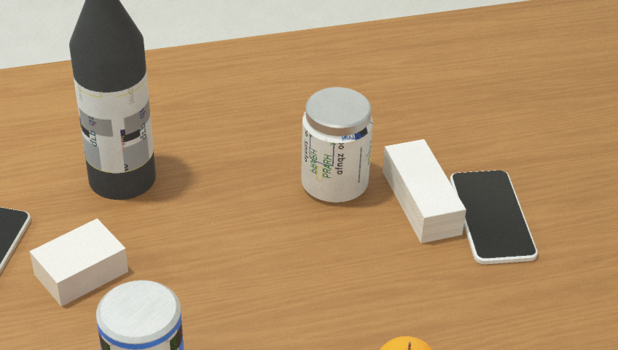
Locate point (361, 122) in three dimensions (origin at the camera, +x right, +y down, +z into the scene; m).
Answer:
(0.055, -0.055, 1.188)

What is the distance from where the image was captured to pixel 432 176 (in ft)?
4.04

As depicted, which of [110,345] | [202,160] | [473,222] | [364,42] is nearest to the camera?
[110,345]

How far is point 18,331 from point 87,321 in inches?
2.65

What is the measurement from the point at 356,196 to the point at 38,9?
5.330 ft

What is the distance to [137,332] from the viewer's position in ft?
3.17

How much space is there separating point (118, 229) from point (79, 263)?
0.314 ft

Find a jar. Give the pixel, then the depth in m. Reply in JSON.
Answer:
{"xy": [336, 144], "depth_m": 1.192}

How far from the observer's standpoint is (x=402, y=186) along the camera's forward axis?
48.60 inches

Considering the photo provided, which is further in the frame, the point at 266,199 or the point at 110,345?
the point at 266,199

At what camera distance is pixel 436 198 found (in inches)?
47.50

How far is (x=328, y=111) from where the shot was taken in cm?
119.8

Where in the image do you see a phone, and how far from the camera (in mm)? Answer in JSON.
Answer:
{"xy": [493, 217], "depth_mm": 1231}

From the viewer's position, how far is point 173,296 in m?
1.00

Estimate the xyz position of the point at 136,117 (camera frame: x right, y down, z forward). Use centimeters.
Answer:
(-18.2, -6.1, 118.8)

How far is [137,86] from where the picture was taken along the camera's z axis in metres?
1.17

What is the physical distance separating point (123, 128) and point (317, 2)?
62.28 inches

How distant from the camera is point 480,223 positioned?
1.22 m

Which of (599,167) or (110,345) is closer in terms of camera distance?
(110,345)
